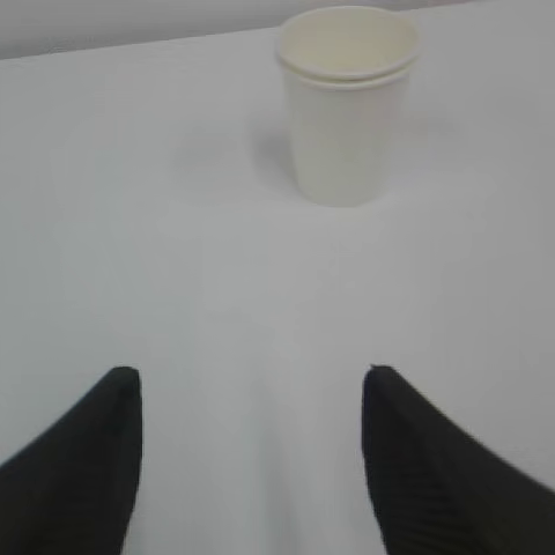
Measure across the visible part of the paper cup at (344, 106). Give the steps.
True size ≈ 5.9 cm
Opposite edges: (286, 106), (401, 106)
Size in pixels = 401 - 286 = 115 px
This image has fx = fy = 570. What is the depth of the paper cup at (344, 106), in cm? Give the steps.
Distance from the camera = focal length * true size / size in pixels = 570 * 5.9 / 115 = 29.2 cm
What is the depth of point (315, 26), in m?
0.305
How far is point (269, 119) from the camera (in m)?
0.394
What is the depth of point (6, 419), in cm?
24.5
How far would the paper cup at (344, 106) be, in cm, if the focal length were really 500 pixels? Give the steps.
Distance from the camera = focal length * true size / size in pixels = 500 * 5.9 / 115 = 25.7 cm
